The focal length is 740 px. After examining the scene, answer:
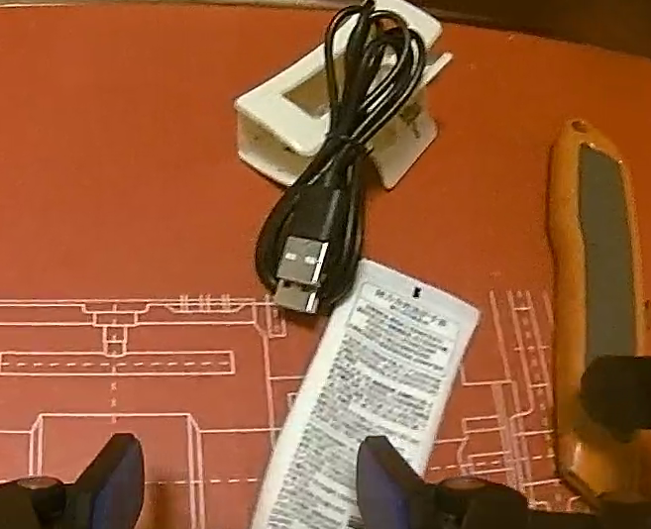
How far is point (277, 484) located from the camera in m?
0.187

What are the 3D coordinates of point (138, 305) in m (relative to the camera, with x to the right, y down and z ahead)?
(-0.057, 0.012, 0.220)

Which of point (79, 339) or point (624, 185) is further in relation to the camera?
point (624, 185)

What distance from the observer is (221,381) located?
0.705 ft

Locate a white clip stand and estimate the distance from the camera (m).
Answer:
(285, 118), 0.230 m

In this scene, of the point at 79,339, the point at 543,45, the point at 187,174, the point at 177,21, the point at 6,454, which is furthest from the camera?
the point at 543,45

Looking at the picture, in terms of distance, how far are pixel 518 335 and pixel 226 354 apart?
0.320 ft

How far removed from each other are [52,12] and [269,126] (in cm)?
11.3

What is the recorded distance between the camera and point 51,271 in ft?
0.720

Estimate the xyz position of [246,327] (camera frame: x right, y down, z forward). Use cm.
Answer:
(-2.4, 1.9, 22.4)

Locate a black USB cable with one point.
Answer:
[339, 158]

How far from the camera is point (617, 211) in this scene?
0.826 feet

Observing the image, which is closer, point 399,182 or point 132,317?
point 132,317

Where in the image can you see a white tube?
(350, 424)

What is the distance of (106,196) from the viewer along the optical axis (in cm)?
23.5

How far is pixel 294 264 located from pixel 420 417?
2.28 inches

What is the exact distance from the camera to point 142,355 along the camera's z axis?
213 millimetres

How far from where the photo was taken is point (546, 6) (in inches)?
11.71

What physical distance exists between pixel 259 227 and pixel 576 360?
111 mm

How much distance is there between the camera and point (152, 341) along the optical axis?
0.707 ft
